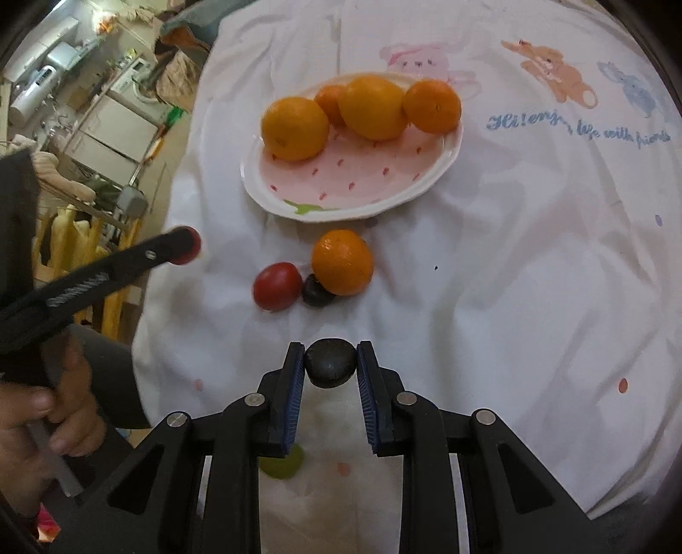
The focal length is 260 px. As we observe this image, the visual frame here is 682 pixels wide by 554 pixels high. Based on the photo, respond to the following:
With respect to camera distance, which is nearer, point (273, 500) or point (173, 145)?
point (273, 500)

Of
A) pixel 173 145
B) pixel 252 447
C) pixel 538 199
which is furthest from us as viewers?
pixel 173 145

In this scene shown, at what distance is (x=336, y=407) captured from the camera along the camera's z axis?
0.152 metres

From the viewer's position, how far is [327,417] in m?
0.152

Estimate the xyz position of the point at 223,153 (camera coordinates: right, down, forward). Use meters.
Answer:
(-0.121, -0.146, 0.251)

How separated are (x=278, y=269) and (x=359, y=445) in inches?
5.06

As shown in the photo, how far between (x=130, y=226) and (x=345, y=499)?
1563 mm

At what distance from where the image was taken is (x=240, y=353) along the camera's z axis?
190 mm

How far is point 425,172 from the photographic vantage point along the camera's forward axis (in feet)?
0.555

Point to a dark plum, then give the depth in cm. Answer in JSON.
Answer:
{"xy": [330, 362], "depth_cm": 11.2}

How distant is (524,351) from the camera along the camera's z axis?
0.367 feet

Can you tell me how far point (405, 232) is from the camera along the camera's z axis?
0.566ft

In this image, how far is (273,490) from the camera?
0.140m

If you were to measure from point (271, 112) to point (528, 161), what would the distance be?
21.3 centimetres

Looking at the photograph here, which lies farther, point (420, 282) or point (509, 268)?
point (420, 282)

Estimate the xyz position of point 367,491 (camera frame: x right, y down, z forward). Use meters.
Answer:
(0.021, 0.121, 0.117)

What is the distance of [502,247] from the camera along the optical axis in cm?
13.5

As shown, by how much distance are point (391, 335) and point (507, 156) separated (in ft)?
0.527

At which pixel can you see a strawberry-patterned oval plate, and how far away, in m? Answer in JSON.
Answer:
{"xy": [353, 183], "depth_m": 0.205}
